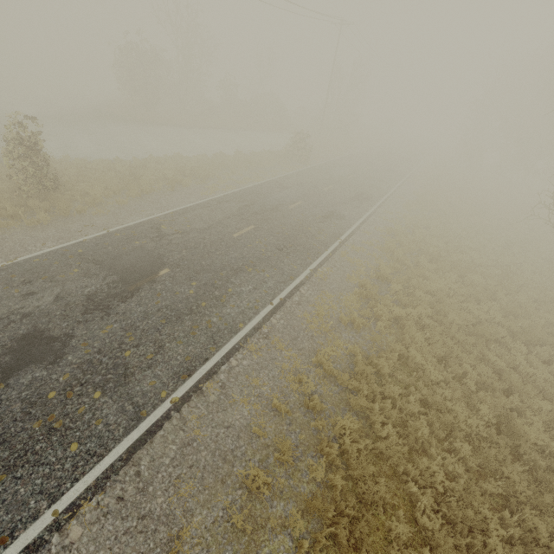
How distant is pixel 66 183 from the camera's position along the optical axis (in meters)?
13.2

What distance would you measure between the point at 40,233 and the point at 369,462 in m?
13.1

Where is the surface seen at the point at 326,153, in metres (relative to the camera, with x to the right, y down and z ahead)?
(5.58, -13.84, 31.08)

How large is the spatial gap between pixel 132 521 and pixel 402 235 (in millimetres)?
16646

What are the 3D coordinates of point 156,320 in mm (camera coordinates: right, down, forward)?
(-3394, 1229, 7785)

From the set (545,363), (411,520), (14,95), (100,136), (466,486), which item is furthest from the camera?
(14,95)

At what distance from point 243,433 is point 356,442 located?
257 cm

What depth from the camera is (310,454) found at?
6.01 m

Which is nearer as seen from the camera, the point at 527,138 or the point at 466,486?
the point at 466,486

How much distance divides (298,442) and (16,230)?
479 inches

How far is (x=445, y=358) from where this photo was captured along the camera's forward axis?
929 cm

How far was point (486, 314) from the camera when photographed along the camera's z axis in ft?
37.1

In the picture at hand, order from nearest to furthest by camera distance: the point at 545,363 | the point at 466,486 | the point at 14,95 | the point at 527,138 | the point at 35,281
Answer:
1. the point at 466,486
2. the point at 35,281
3. the point at 545,363
4. the point at 14,95
5. the point at 527,138

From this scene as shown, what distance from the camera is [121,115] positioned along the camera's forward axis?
28.7 meters

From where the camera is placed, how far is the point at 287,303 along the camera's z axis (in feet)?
32.0

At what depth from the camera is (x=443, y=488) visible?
240 inches

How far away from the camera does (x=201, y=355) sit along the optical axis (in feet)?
23.8

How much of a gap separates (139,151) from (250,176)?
8.97m

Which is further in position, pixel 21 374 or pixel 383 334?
pixel 383 334

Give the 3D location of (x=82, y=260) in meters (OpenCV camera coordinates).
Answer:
(-6.51, -0.57, 9.28)

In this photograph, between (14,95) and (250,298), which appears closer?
(250,298)

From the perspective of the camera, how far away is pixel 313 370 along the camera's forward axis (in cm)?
776
